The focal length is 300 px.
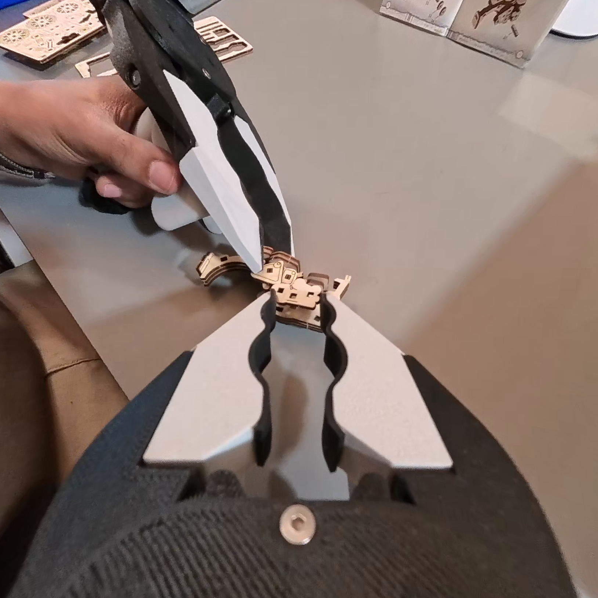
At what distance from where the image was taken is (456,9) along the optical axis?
32.0 cm

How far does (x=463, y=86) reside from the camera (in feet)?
0.956

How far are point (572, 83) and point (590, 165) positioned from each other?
112 mm

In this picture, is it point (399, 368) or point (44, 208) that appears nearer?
point (399, 368)

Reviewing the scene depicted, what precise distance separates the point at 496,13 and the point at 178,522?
1.458 feet

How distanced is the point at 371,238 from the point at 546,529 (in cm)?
18.0

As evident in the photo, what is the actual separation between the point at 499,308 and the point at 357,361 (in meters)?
0.139

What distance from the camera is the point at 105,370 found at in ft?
0.771

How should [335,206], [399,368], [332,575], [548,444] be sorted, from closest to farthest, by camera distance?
[332,575] → [399,368] → [548,444] → [335,206]

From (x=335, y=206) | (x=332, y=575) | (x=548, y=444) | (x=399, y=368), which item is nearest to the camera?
(x=332, y=575)

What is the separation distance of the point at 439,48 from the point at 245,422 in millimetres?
413

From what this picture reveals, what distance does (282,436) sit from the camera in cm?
14.9

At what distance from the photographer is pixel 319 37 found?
1.131ft

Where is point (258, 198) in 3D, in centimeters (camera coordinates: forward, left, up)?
(19.3, 2.6, 6.2)

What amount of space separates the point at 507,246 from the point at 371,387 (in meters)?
0.182

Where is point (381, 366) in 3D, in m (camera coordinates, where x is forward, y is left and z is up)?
(0.087, -0.025, -0.021)

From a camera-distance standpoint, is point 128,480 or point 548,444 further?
point 548,444

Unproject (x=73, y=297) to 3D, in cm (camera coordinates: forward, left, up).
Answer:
(19.6, 14.9, -0.1)

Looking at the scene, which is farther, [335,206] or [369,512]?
[335,206]

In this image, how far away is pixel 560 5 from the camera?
269mm

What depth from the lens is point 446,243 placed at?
206mm

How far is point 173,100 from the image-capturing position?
144 millimetres

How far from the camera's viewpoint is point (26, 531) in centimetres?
15.5
